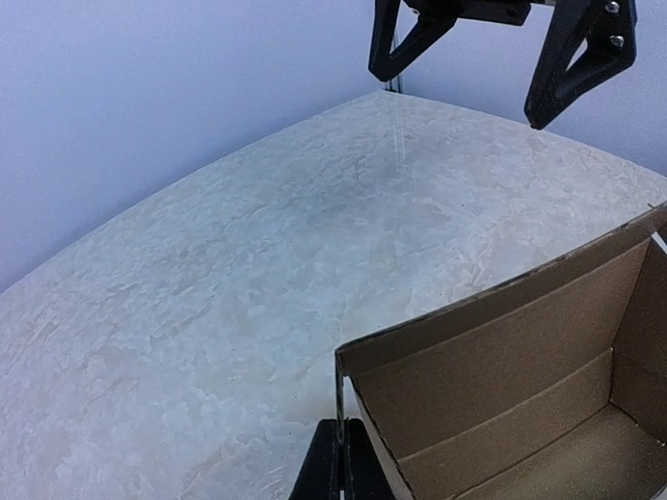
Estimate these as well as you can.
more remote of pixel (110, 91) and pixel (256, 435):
Pixel (110, 91).
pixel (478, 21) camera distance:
576 mm.
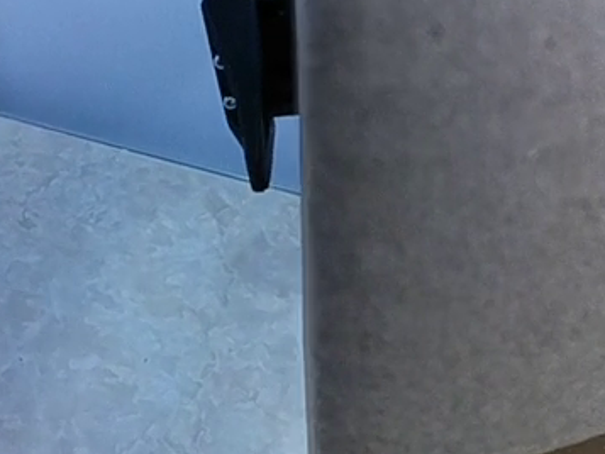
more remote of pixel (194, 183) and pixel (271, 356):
Pixel (194, 183).
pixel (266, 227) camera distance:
634 mm.
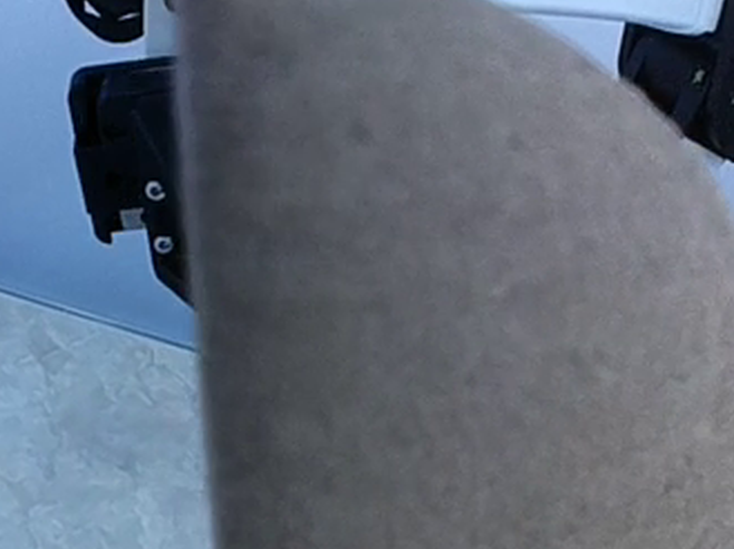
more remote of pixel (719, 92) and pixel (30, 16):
Pixel (30, 16).
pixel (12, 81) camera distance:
643 mm.
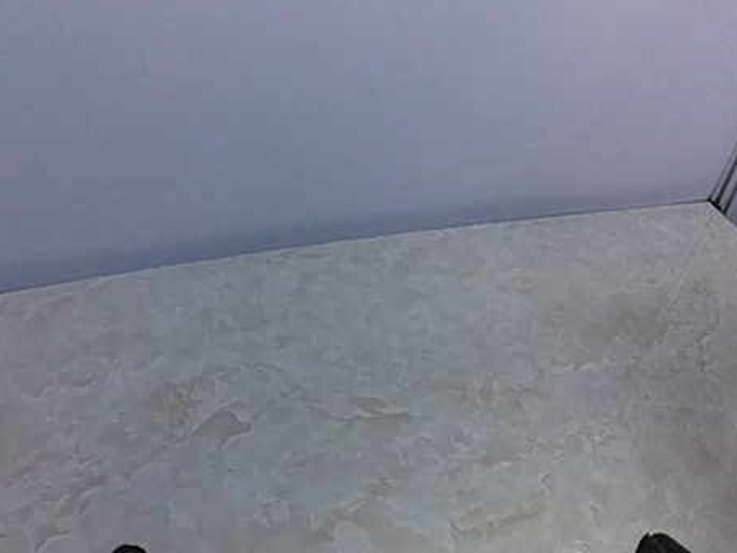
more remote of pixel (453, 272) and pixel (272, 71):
Pixel (453, 272).
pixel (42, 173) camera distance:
440 mm.
